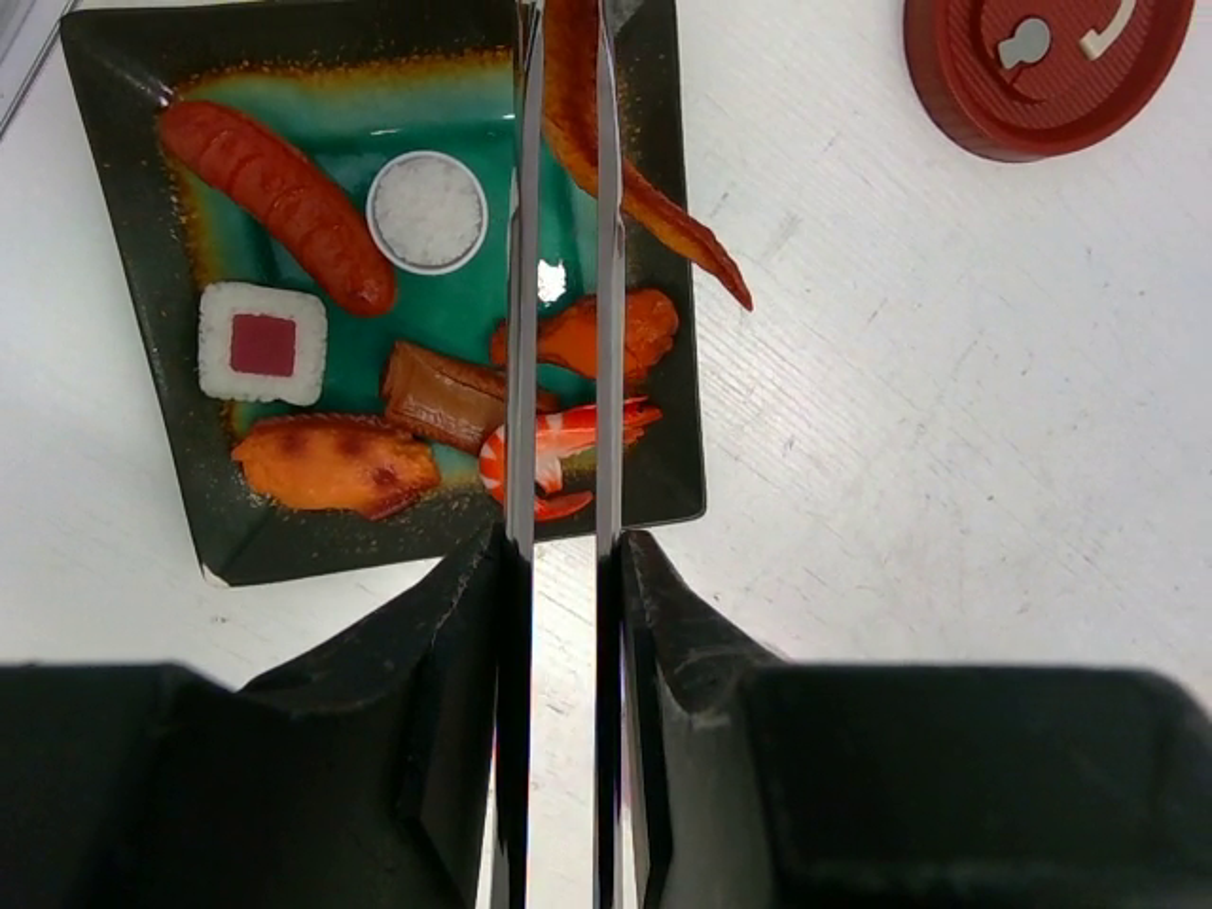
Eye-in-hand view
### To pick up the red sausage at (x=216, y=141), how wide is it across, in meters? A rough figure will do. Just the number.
0.03

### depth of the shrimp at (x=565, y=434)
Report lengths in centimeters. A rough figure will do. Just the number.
29

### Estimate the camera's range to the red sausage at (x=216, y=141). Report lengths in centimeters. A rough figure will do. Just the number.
24

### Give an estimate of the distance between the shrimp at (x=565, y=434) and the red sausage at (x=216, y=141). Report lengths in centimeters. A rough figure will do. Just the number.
16

